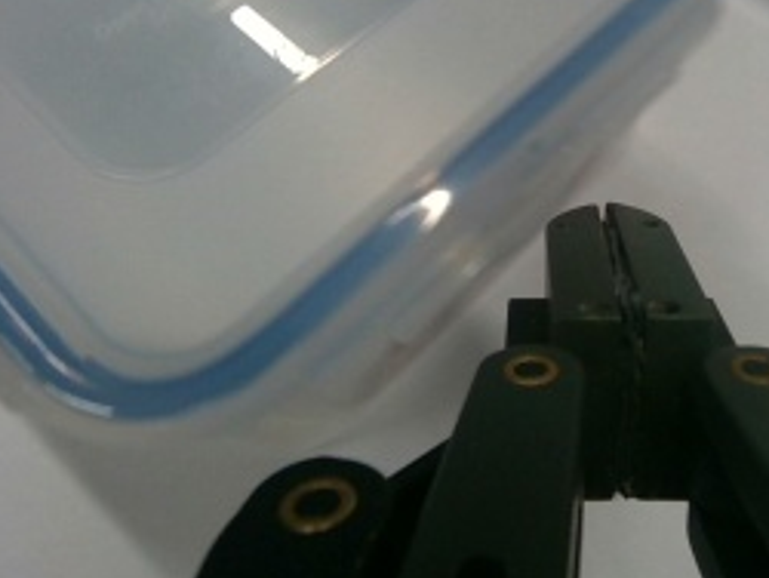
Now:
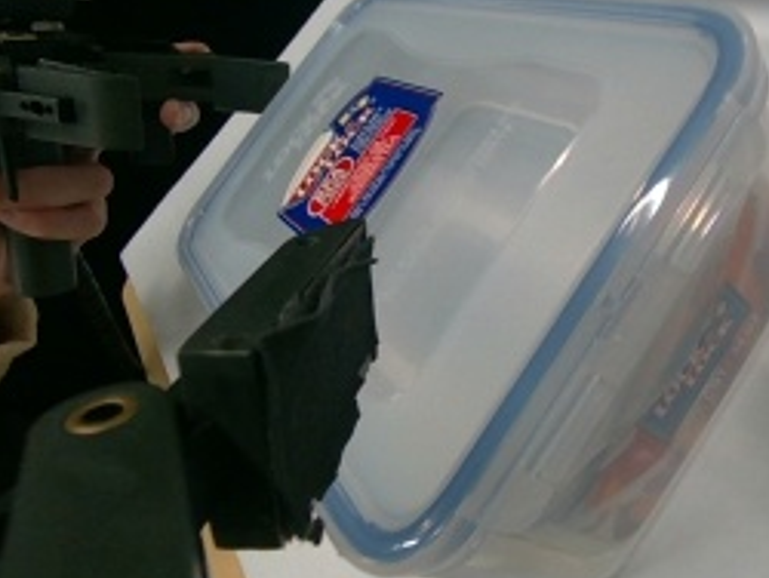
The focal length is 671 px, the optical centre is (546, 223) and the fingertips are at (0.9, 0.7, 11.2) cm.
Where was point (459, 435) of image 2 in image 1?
[270, 261]
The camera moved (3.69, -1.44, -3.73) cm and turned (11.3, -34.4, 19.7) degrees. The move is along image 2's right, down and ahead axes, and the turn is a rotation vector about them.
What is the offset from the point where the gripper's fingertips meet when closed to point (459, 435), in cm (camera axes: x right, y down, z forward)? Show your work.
Same point in image 1: (270, 261)
Lens distortion: small
Corrected for the turn = (270, 261) rotated by (-11.3, 34.4, -19.7) degrees = (733, 414)
Disparity in x = 733 - 459 = 274 px
Pixels from centre = 733 - 546 = 187 px
Depth = (focal length * move right - pixels from centre * move ahead) / disparity = (671 * 3.69 - 187 * (-3.73)) / 274 = (2475.99 - (-697.51)) / 274 = 3173.5 / 274 = 11.6 cm
Right of the camera = (x - centre x) * depth / focal length = (459 - 546) * 11.6 / 671 = -1.5 cm
Down from the camera = (y - centre y) * depth / focal length = (435 - 223) * 11.6 / 671 = 3.7 cm
From the fingertips = (right, down, depth) - fingertips = (-1.5, 3.7, 11.6) - (0.9, 0.7, 11.2) = (-2.4, 3.0, 0.4) cm
Would closing now pinch that exact spot? no
